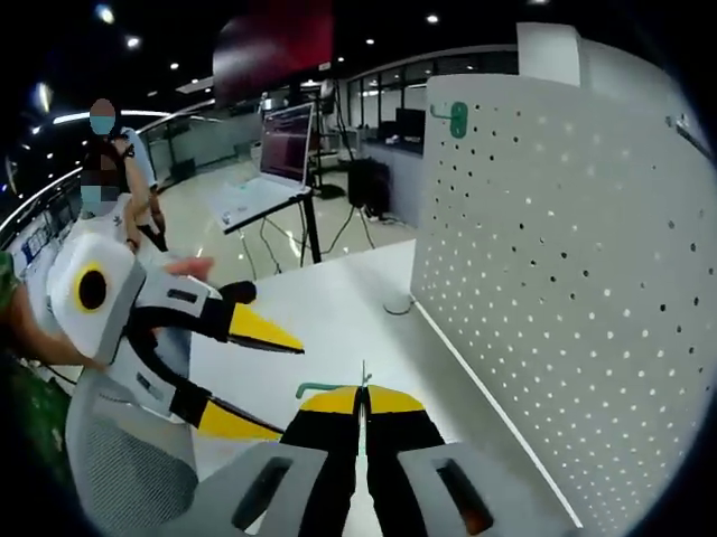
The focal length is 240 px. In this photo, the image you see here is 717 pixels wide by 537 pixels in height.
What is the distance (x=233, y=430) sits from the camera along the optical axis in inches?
3.80

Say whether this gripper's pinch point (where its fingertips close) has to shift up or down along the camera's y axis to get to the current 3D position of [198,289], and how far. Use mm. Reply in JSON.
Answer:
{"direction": "up", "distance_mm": 47}

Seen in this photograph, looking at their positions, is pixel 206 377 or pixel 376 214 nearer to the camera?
pixel 206 377

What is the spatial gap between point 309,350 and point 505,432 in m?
0.318

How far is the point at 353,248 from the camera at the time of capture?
207.6 centimetres

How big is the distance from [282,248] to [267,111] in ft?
14.316

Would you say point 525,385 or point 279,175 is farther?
point 279,175

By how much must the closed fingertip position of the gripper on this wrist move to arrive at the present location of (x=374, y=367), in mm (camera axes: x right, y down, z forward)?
(7, 77, 200)

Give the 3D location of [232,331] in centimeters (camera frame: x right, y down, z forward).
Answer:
(-7.5, 3.2, 12.0)

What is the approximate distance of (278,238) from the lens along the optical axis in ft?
7.669

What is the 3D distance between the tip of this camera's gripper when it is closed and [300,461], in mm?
84

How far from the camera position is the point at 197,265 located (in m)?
0.157

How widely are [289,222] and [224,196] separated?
6.694ft

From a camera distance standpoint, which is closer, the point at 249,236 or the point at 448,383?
the point at 448,383

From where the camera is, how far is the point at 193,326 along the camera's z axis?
12.1 centimetres

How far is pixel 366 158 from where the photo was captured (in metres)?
2.544

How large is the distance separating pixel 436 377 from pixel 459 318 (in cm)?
9.3

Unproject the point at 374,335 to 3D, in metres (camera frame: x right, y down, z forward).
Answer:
(0.020, 0.094, 0.374)

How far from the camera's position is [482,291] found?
256 millimetres

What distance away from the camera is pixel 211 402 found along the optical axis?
0.329 ft

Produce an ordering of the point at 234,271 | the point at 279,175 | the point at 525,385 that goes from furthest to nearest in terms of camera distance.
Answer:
the point at 234,271
the point at 279,175
the point at 525,385

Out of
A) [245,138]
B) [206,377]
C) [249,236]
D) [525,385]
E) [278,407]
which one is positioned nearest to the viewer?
[525,385]

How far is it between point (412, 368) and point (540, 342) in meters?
0.189

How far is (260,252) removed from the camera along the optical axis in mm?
2163

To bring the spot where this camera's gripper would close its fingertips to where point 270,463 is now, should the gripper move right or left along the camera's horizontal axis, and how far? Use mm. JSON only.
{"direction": "left", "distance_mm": 36}

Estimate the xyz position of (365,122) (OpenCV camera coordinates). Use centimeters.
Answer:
(8.1, -360.6, 467.4)

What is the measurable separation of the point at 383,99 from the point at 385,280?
17.331ft
